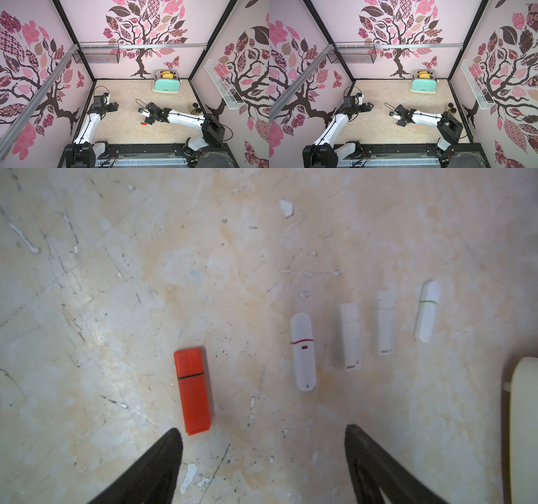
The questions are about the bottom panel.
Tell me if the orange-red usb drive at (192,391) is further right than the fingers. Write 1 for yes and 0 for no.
0

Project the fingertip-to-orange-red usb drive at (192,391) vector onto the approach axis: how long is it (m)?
0.04 metres

